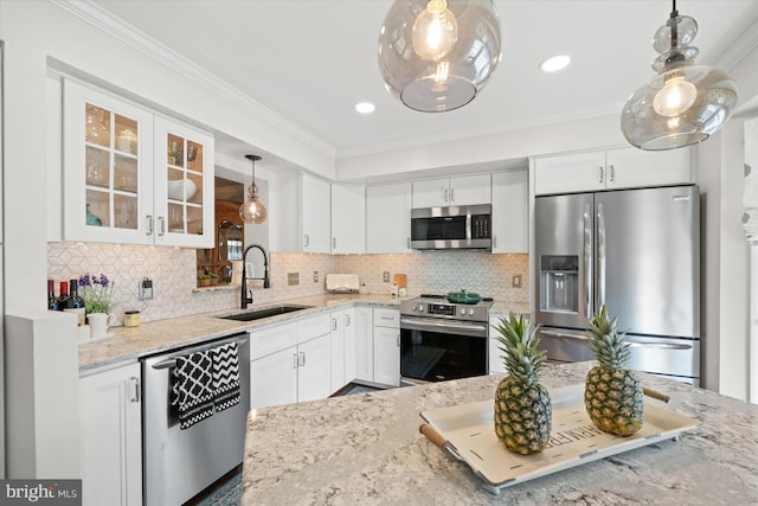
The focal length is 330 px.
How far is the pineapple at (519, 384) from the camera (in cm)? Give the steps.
Opposite edges: (523, 314), (523, 455)
Physical size: about 31.4 cm
Size in pixels = 455 - 314 = 141 px
Depth = focal length * physical size / size in pixels = 330 * 31.4 / 141 = 73.5 cm
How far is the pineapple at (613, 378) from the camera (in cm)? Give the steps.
Opposite edges: (605, 304), (605, 432)
Physical size: about 32.5 cm
Size in pixels = 432 - 304 = 128 px
Depth = focal length * physical size / size in pixels = 330 * 32.5 / 128 = 83.8 cm
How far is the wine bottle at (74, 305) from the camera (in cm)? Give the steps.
Opposite edges: (74, 279), (78, 326)
Physical size: about 24.1 cm
Size in pixels = sqrt((78 - 74)^2 + (326 - 279)^2) = 47 px
Depth = focal length * physical size / size in pixels = 330 * 24.1 / 47 = 169.2 cm
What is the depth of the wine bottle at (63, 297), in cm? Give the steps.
Opposite edges: (65, 280), (61, 310)
Physical size: about 15.3 cm
Size in pixels = sqrt((65 - 61)^2 + (310 - 280)^2) = 30 px
Depth = focal length * physical size / size in pixels = 330 * 15.3 / 30 = 168.3 cm
